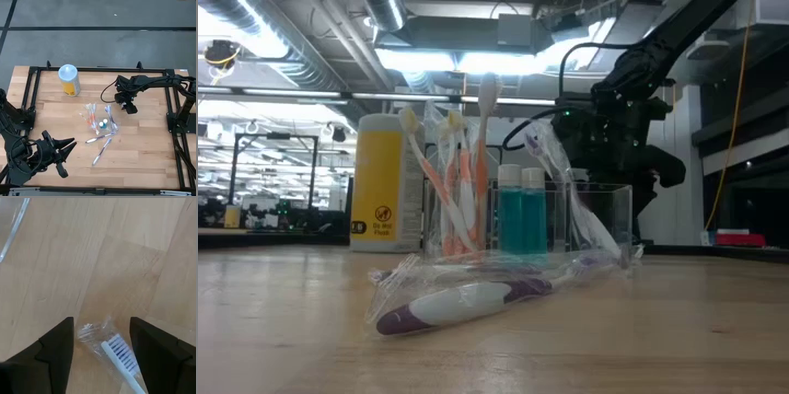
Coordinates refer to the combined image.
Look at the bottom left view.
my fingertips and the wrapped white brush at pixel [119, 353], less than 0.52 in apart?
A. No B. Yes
A.
